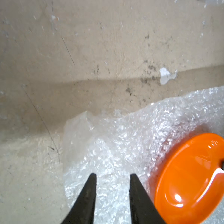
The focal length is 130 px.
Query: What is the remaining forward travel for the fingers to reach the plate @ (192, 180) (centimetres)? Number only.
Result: 7.8
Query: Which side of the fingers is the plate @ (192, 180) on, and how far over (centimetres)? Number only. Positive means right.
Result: 13.6
